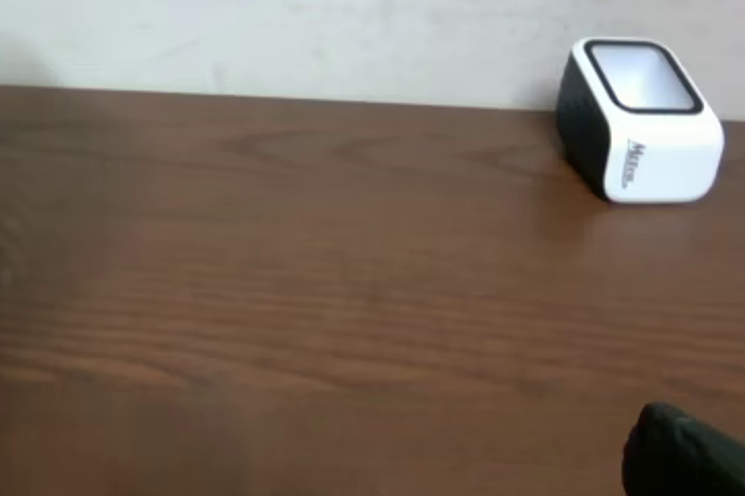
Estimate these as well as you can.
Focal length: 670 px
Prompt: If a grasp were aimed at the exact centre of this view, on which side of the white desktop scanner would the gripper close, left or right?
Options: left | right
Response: left

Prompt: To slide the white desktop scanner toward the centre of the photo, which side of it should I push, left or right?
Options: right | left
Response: right

